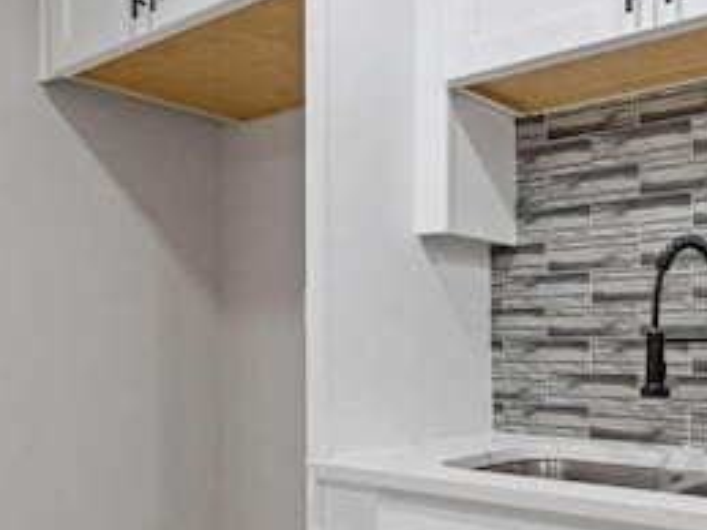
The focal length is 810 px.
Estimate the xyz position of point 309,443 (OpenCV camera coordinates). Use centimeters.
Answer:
(-8, 35, 157)

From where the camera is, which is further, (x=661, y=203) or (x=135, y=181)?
(x=135, y=181)

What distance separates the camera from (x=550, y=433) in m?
1.88

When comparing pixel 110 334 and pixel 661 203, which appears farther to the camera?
pixel 110 334

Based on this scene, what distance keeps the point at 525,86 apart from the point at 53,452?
5.12 ft

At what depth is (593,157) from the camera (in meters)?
1.87

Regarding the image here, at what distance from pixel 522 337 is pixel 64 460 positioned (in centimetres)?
130

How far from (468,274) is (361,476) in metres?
0.67

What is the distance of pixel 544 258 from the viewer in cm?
192

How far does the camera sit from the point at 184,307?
259 cm

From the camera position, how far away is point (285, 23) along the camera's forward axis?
1917mm

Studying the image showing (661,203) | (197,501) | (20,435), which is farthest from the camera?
(197,501)

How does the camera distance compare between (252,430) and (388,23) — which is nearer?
(388,23)

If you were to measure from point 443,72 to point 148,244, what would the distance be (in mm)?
1156

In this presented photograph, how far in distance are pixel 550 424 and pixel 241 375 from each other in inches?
43.8

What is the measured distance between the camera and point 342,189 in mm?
1625

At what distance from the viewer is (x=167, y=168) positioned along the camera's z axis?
259cm

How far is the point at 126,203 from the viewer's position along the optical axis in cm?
247

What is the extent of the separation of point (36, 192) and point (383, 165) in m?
1.06

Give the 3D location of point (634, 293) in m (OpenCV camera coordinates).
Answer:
(0.63, 0.07, 1.77)

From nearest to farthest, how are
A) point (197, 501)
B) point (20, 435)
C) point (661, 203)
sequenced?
point (661, 203) → point (20, 435) → point (197, 501)

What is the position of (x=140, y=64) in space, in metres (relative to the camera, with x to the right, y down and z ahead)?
(-0.54, -0.51, 2.21)

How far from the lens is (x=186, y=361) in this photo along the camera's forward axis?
258 cm
